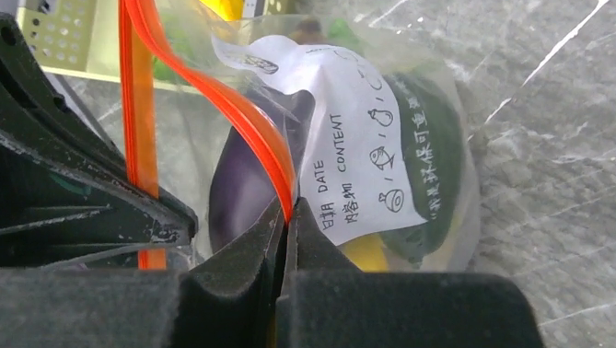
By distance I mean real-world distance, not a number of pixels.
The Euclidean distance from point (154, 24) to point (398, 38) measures 24.9 cm.
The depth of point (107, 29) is 48.0 cm.
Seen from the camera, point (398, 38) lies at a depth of 34.4 cm.
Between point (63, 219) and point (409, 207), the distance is 14.6 cm.
